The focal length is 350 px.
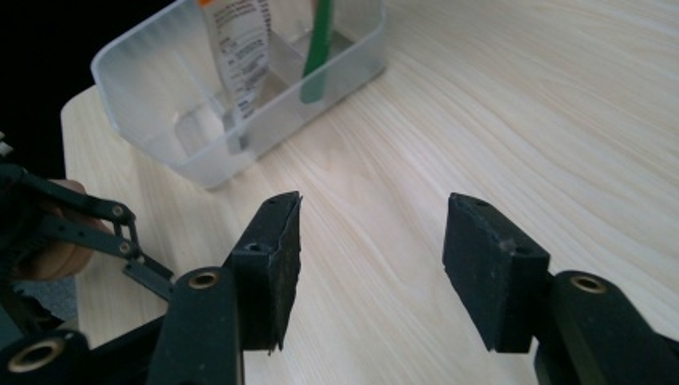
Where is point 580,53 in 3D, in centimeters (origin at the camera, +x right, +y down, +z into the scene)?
(20.1, -11.5, 28.7)

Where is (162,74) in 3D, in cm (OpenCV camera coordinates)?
(-17.7, -11.8, 34.7)

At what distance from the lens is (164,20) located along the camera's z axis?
0.322 meters

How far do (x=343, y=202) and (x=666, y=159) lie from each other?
217 millimetres

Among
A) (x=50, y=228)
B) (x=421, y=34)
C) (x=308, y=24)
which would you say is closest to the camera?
(x=50, y=228)

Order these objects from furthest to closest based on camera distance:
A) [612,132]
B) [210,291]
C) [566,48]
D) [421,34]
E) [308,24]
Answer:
[308,24]
[421,34]
[566,48]
[612,132]
[210,291]

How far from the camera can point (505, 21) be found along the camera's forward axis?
33.0 cm

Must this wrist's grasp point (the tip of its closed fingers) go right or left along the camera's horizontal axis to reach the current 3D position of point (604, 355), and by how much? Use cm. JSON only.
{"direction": "right", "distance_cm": 3.0}

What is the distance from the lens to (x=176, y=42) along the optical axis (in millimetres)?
338

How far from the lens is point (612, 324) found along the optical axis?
57 mm

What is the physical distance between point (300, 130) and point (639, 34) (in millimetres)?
293

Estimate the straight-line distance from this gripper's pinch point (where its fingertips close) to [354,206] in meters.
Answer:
0.156

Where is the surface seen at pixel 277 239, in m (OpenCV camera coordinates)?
(-0.013, 0.010, 0.076)

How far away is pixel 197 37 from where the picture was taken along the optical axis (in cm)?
34.5

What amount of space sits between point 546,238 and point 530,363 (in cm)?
7.6

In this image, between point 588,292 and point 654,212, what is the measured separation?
0.206m

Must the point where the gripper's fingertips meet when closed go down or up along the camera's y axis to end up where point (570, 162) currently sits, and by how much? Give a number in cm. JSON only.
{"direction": "up", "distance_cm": 2.7}

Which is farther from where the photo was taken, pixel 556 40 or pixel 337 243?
pixel 556 40

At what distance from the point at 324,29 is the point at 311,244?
162 mm

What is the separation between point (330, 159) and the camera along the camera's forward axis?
298 mm

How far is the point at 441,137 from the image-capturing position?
28.0 cm

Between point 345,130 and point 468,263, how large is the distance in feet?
0.775

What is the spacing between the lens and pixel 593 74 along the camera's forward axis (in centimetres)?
27.3

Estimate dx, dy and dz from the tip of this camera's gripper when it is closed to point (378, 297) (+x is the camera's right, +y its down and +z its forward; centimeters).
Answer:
(1.7, 6.2, 11.5)

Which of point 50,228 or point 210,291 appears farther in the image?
point 50,228

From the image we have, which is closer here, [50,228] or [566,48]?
[50,228]

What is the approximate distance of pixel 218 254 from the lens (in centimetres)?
27.8
